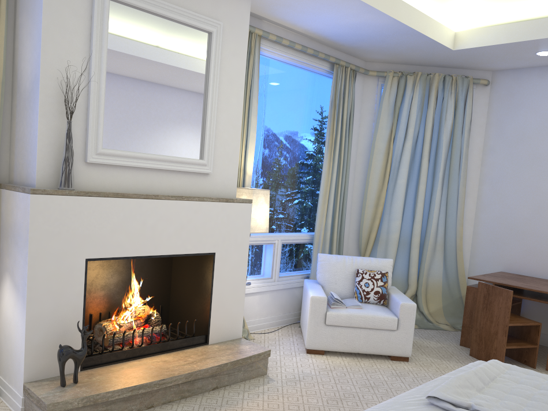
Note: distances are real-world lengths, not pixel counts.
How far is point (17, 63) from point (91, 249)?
1060 millimetres

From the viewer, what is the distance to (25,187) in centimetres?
246

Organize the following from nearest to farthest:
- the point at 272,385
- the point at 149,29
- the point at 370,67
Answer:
1. the point at 149,29
2. the point at 272,385
3. the point at 370,67

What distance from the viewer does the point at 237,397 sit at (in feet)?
9.57

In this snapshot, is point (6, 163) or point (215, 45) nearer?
point (6, 163)

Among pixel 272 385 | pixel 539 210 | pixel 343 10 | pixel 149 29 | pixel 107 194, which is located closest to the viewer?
pixel 107 194

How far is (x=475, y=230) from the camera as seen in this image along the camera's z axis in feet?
16.7

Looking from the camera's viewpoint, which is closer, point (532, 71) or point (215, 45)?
point (215, 45)

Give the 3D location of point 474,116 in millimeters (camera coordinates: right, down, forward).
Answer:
(1953, -858, 5057)

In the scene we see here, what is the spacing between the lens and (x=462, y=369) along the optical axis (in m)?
2.22

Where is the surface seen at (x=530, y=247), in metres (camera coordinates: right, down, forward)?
(2.36, 0.39, 4.72)

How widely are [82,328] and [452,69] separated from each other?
4.13 meters

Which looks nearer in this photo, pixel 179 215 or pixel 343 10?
pixel 179 215

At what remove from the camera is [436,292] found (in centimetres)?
502

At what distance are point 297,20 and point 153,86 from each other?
1.53 meters

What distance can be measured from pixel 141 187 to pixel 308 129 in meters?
2.09

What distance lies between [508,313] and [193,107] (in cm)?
270

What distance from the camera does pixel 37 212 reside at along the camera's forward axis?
2450mm

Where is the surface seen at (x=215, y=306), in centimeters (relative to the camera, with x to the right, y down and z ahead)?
(-38, 66, 331)

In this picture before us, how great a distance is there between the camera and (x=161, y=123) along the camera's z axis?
3.01 meters

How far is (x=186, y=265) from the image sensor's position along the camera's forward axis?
348cm

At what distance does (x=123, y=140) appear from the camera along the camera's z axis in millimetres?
2844

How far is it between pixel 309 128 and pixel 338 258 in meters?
1.23
